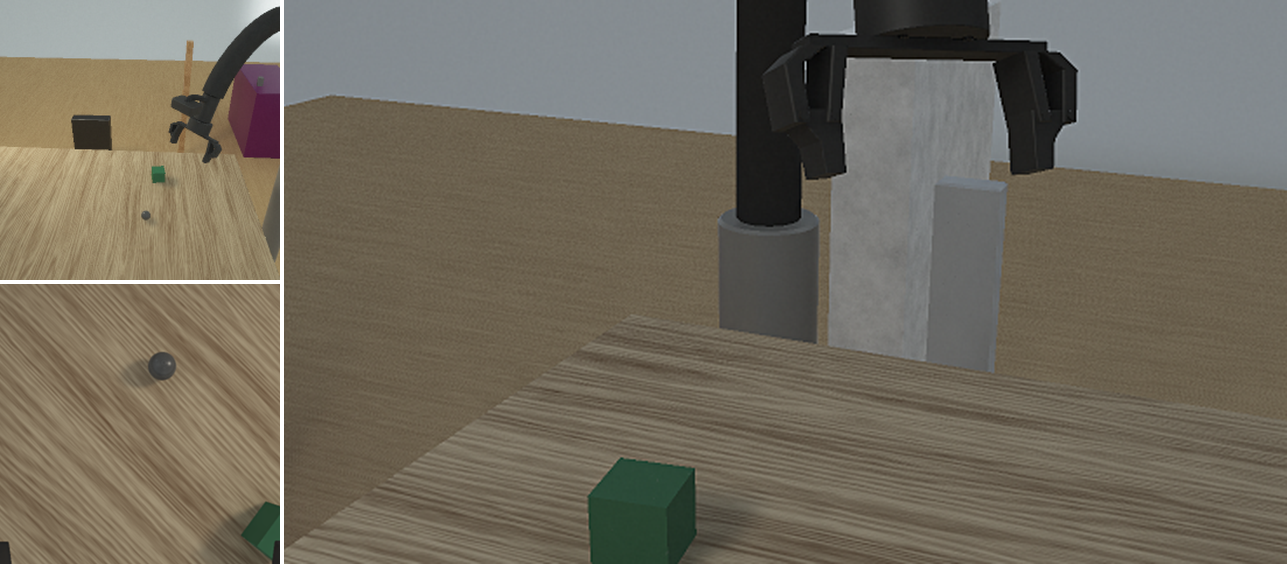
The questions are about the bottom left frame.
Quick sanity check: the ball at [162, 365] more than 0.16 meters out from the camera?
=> yes
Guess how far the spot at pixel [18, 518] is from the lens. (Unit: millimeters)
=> 306
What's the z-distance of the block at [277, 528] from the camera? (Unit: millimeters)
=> 285
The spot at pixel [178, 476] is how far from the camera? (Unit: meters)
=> 0.320
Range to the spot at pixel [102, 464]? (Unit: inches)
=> 12.4
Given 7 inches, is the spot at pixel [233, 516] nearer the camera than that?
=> no
